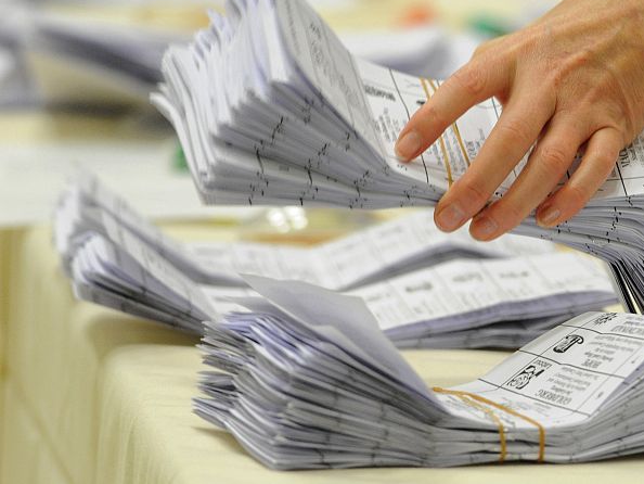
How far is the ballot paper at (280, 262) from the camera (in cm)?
217.4
